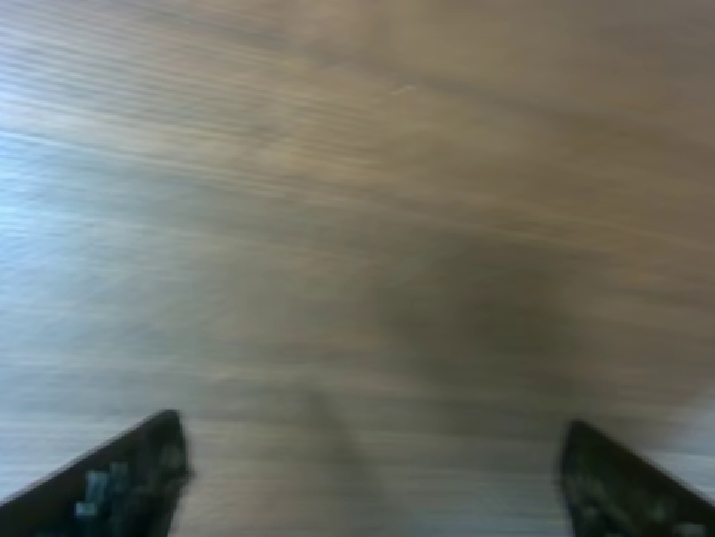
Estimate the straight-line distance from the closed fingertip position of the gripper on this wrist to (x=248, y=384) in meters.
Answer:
0.086

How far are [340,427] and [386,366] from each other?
0.091ft

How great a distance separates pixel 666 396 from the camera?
21.1 cm

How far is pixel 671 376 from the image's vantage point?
0.695 feet

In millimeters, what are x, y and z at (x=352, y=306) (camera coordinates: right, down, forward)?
(-2, 14, 180)

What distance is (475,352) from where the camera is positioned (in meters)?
0.191

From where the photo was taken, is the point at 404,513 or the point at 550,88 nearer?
the point at 404,513

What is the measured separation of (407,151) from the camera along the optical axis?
0.188 m

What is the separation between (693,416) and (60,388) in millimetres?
258

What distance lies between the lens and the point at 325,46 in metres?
0.183

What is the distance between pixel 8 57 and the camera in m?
0.159

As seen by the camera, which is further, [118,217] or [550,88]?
[550,88]

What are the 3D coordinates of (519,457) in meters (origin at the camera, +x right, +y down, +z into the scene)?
(0.066, 0.077, 0.193)

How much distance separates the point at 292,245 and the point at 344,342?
0.040m

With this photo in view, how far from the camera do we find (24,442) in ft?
0.508

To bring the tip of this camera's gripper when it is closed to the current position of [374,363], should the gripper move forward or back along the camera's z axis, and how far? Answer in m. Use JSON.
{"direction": "forward", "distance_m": 0.086}

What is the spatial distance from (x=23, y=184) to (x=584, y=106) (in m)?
0.218

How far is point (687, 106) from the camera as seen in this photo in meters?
0.222

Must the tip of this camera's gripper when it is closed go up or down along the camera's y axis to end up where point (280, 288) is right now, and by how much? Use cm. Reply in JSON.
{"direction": "up", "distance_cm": 2.7}

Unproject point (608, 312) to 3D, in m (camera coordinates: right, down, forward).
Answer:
(0.110, 0.019, 0.206)

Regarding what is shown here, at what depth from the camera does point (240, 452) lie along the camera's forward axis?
16.9 centimetres

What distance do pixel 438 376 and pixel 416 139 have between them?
0.305 feet

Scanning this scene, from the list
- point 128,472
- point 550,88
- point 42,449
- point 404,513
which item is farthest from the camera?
point 550,88

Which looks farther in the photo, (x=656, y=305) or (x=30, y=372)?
(x=656, y=305)

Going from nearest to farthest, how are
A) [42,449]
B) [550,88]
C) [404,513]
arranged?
1. [42,449]
2. [404,513]
3. [550,88]

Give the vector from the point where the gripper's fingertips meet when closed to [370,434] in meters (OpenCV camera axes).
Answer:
(0.001, 0.028, 0.084)

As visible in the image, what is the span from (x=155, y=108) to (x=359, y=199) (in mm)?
77
